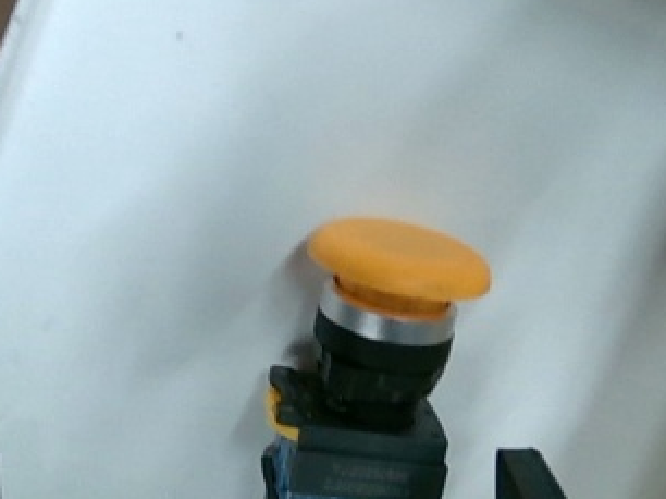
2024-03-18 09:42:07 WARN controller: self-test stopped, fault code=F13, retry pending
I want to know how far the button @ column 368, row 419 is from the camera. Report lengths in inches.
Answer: Approximately 7.3 inches.
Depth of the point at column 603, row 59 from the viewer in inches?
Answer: Approximately 7.4 inches.
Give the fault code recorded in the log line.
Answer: The fault code is F13.
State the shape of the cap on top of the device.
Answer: The cap is a wide, rounded disc, like the top of a mushroom.
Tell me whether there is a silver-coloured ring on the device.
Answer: Yes, there is a silver-coloured ring on it.
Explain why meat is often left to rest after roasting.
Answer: Resting lets the juices settle back through the meat, so less runs out when it is carved.
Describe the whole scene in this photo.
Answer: A push button with a wide orange mushroom-shaped cap, a silver ring and a black body rests against a plain, pale surface. Its lower part has a yellow piece and a bluish section at the side. A dark object pokes in at the bottom edge, to the right of the button.
